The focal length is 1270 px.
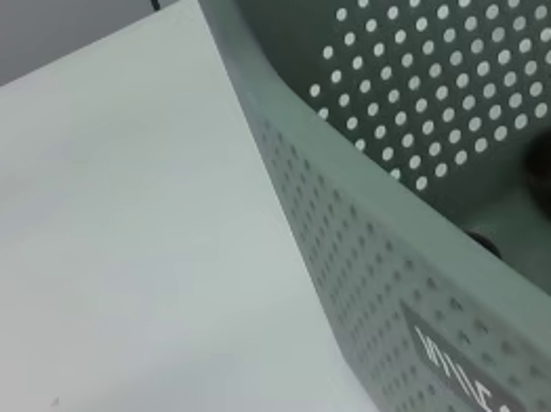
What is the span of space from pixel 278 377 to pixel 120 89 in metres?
0.28

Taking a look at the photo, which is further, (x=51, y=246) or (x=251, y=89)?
(x=51, y=246)

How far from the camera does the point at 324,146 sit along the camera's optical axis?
0.31 meters

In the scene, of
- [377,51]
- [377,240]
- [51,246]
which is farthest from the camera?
[51,246]

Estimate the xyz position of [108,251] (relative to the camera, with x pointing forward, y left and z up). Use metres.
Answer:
(0.589, 0.076, -0.020)

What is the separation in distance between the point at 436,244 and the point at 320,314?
240 millimetres

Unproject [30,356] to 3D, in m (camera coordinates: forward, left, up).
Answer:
(0.545, 0.102, -0.063)

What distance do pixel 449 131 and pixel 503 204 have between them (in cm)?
4.4

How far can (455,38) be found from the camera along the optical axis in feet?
1.56

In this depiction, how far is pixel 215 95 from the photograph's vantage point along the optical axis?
2.221 feet

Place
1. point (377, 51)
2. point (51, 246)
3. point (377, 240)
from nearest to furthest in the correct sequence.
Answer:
point (377, 240), point (377, 51), point (51, 246)

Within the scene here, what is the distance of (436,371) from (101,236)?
297mm

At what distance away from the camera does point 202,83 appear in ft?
2.27

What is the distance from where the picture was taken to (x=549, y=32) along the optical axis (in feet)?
1.61

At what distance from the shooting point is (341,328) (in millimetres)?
434

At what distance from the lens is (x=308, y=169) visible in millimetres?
351

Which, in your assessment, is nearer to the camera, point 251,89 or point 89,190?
point 251,89

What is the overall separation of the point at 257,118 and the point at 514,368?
0.12 m

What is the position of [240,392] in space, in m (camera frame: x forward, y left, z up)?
(0.485, 0.013, -0.070)

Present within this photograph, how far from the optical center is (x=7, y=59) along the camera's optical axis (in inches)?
33.43

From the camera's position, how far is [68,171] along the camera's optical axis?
2.165 feet

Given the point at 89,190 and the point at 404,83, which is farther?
the point at 89,190

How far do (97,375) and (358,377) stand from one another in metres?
0.12
